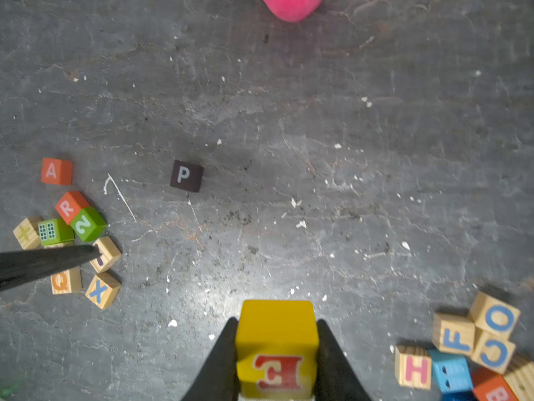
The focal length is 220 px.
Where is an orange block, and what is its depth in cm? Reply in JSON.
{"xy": [57, 169], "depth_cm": 28.4}
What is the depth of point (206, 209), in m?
0.27
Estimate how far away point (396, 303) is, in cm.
24.1
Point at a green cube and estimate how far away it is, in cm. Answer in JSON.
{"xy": [88, 224], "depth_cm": 27.8}
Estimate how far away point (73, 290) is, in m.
0.29
